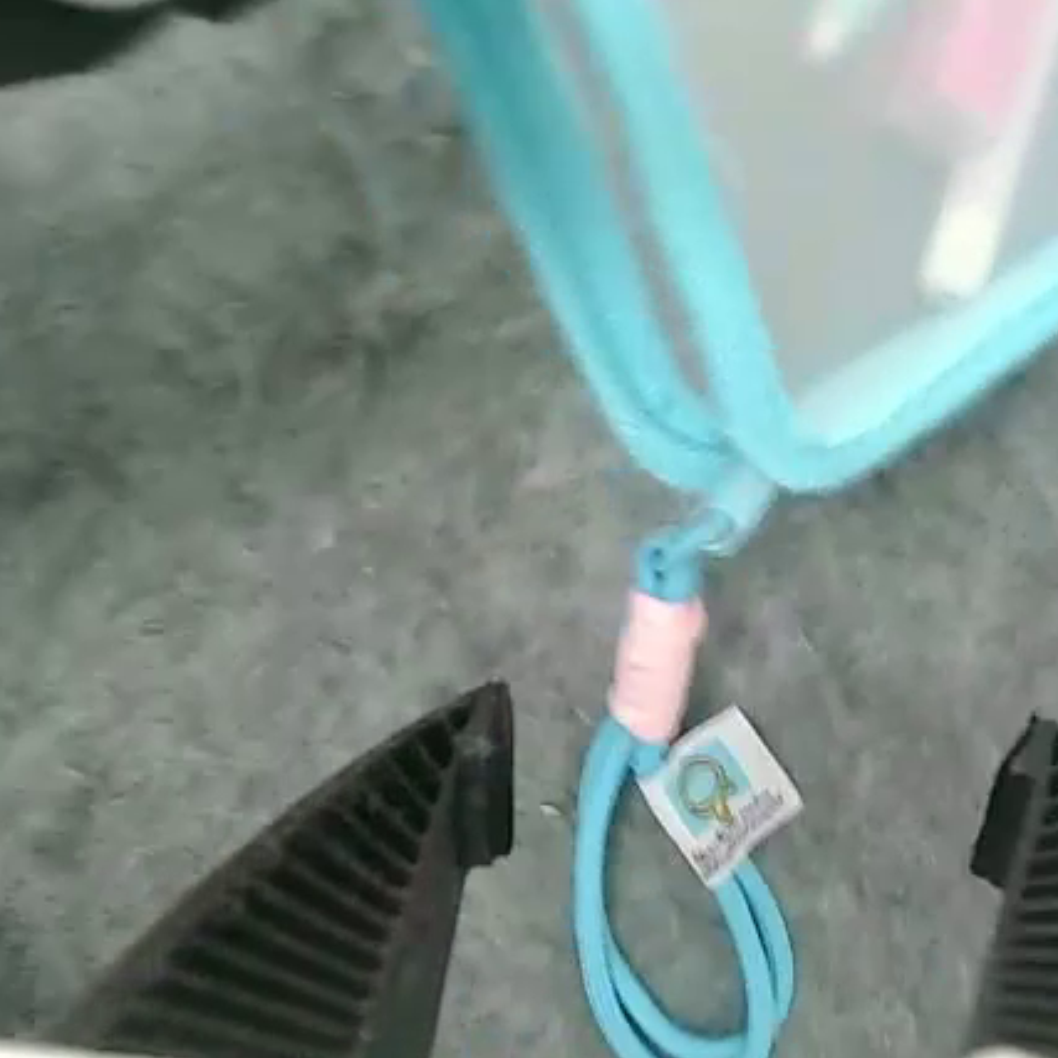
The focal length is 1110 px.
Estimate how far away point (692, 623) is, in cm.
23.1
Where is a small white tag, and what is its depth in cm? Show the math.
Position in the image: (719, 794)
Edge pixels: (679, 738), (756, 844)
Size in the image = √((756 − 679)² + (844 − 738)²) = 131 px
Real size ≈ 2.9 cm
Depth = focal length × real size / size in the image = 1110 × 2.9 / 131 = 24.6 cm
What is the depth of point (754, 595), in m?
0.24
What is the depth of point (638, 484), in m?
0.24
